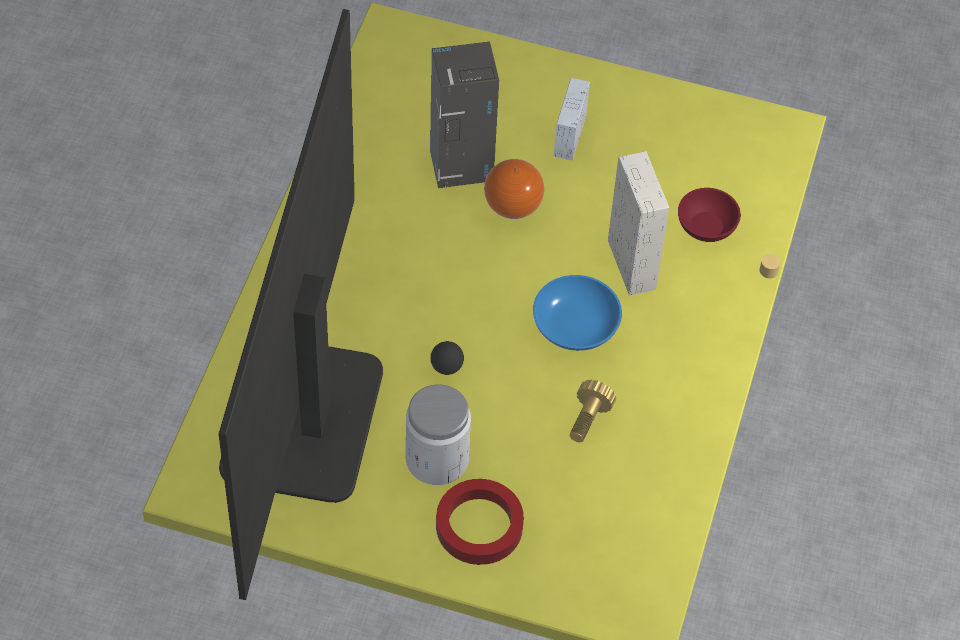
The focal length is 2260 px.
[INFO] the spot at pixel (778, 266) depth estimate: 297 cm
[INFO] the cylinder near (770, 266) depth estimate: 297 cm
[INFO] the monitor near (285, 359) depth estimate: 260 cm
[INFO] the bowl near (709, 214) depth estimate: 303 cm
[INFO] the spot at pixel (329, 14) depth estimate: 420 cm
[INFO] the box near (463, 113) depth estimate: 293 cm
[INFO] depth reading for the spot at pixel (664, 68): 415 cm
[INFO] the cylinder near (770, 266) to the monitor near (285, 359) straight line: 72 cm
